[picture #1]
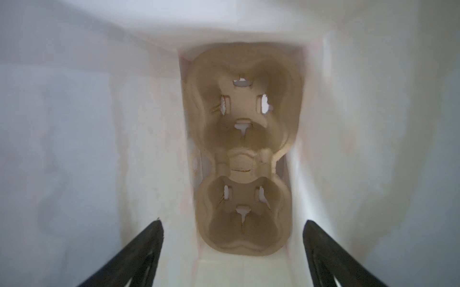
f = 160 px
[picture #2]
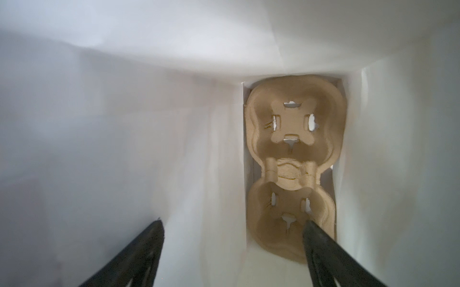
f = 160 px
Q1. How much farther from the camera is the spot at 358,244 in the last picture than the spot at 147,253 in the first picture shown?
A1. 6.2 centimetres

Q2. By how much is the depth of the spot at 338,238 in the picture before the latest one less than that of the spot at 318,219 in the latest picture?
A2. 8.0 centimetres

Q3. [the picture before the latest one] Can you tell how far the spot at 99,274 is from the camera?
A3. ~6.3 centimetres

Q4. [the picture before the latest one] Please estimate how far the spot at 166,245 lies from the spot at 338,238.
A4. ~13.2 centimetres

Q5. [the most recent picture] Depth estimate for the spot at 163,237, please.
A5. ~9.6 centimetres

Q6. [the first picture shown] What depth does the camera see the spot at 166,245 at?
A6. ~13.9 centimetres

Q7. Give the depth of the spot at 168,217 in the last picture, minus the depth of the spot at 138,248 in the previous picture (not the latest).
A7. 2.5 centimetres

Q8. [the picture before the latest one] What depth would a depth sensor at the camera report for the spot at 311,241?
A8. ~8.2 centimetres

